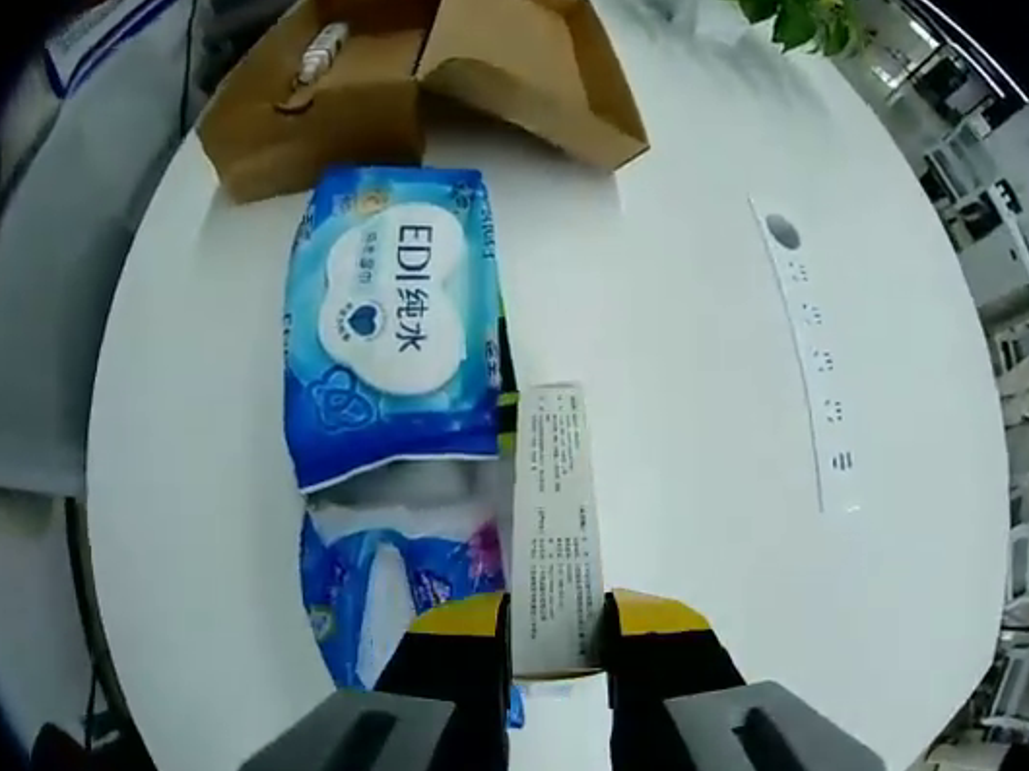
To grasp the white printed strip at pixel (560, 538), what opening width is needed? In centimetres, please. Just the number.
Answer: 2.6
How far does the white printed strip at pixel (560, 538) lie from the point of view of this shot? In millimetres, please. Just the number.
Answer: 121
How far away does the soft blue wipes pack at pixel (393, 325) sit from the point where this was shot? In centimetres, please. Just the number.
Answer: 18.0
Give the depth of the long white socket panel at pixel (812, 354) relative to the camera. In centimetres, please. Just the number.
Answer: 28.5
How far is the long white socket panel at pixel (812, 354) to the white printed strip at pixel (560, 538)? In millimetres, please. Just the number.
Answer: 276
